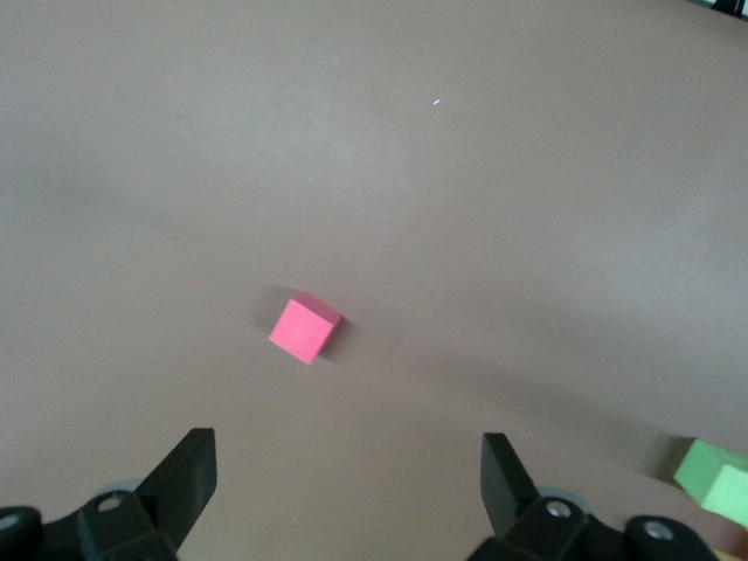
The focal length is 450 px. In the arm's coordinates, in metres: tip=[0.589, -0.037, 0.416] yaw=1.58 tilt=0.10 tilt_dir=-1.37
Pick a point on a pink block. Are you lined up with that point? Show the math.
Pink block: pixel (302, 330)
Going straight down, the gripper lands at: (403, 298)
Offset right in the image ≈ -0.118 m
Offset up in the image ≈ -0.030 m
Image right, in the arm's axes = (cos(yaw), sin(yaw)) = (cos(1.58), sin(1.58)) = (-0.009, 1.000)
Image up, in the arm's axes = (-sin(yaw), cos(yaw)) = (-1.000, -0.009)
Move = offset right × image right + offset up × image up = -0.118 × (-0.009, 1.000) + (-0.030) × (-1.000, -0.009) = (0.031, -0.118) m
Target = tip + move = (0.589, -0.037) + (0.031, -0.118) = (0.620, -0.155) m
Length of the move = √(0.031² + (-0.118)²) = 0.122 m
Lined up (within 0.02 m)? 0.122 ≥ 0.02, so no
